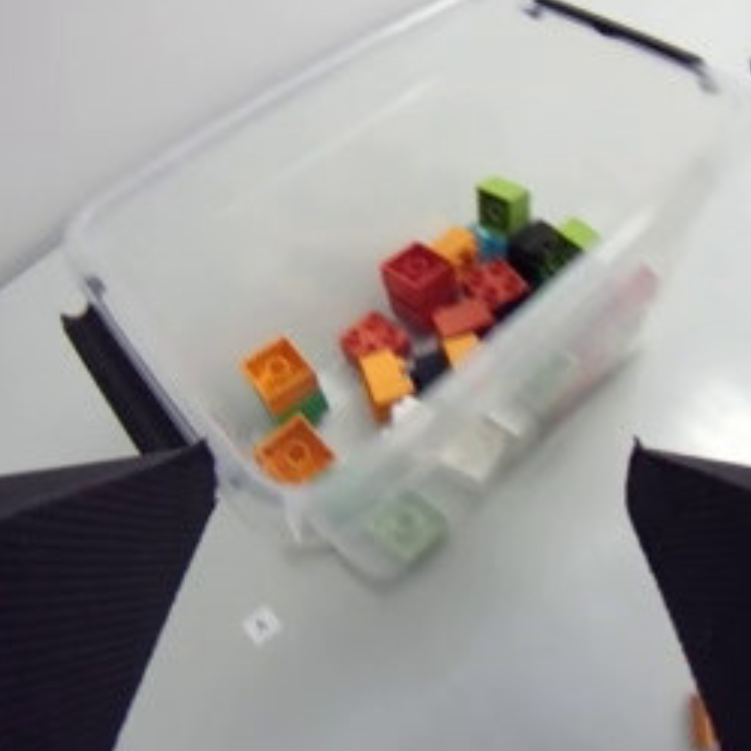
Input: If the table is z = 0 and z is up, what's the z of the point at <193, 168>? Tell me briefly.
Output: Its height is 167 mm.
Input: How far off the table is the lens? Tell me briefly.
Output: The camera is at 350 mm.
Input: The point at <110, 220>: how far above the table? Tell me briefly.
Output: It's 169 mm up.
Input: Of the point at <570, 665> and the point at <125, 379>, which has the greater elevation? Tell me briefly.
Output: The point at <125, 379> is higher.
